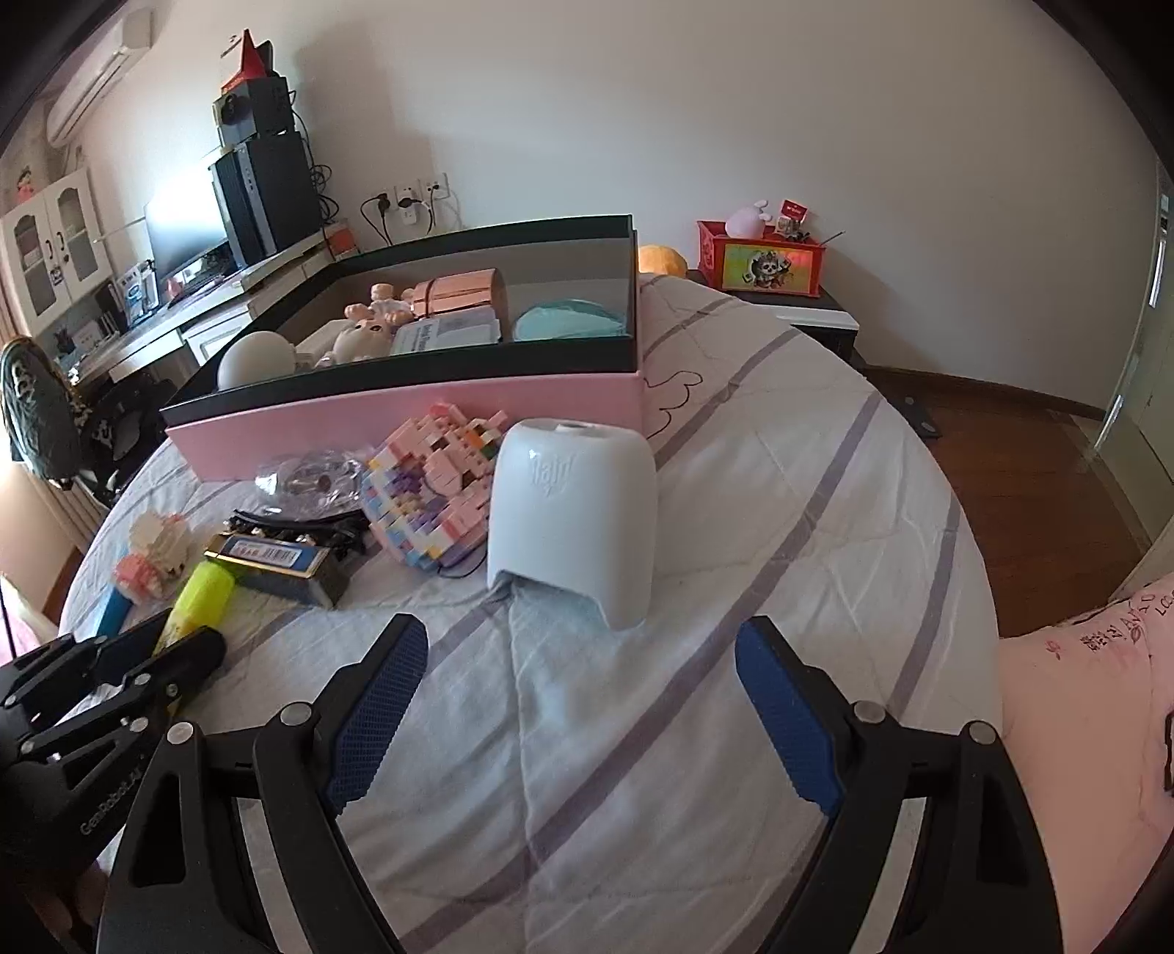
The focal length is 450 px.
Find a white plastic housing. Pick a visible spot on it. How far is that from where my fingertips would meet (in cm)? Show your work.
Where the fingertips would meet: at (582, 627), depth ≈ 12.9 cm
White plastic housing: at (573, 513), depth ≈ 11.8 cm
Ahead = object depth - fingertip depth = 11.8 - 12.9 = -1.1 cm
Right of the fingertips ≈ -0.2 cm
Down from the fingertips ≈ -3.4 cm
Distance = sqrt(ahead^2 + right^2 + down^2) = sqrt((-1.1)^2 + (-0.2)^2 + (-3.4)^2) = 3.6 cm
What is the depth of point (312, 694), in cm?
12.4
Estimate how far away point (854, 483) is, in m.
0.16
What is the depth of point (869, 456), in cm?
17.1
